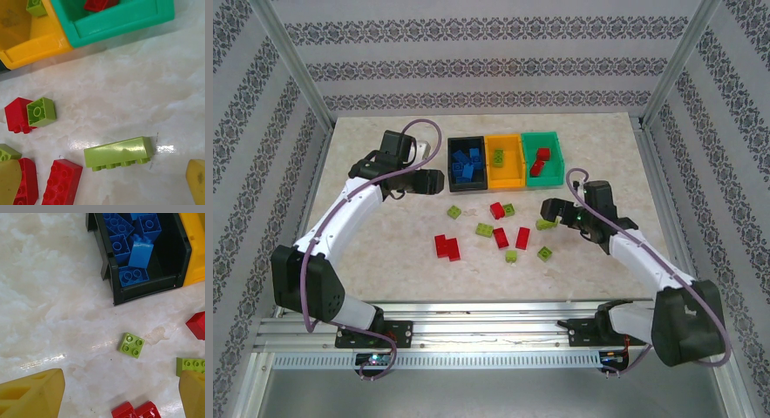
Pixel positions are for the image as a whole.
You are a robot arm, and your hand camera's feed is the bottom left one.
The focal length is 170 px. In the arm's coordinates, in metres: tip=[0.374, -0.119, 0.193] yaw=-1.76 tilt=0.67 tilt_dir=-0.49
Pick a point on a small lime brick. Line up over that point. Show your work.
Small lime brick: at (131, 344)
Going straight down, the gripper lands at: (95, 358)
Offset right in the picture ~ 0.053 m
Offset up in the picture ~ 0.022 m
Picture right, in the arm's axes = (cos(yaw), sin(yaw)) = (cos(-1.76), sin(-1.76)) = (-0.188, -0.982)
Picture up, in the arm's axes = (-sin(yaw), cos(yaw)) = (0.982, -0.188)
Move = offset right * picture right + offset up * picture up = 0.053 * (-0.188, -0.982) + 0.022 * (0.982, -0.188) = (0.012, -0.056) m
Goal = tip + move = (0.374, -0.119) + (0.012, -0.056) = (0.386, -0.175) m
Length of the move = sqrt(0.012**2 + (-0.056)**2) = 0.057 m
Lined up to begin with (within 0.02 m)? 0.057 >= 0.02, so no
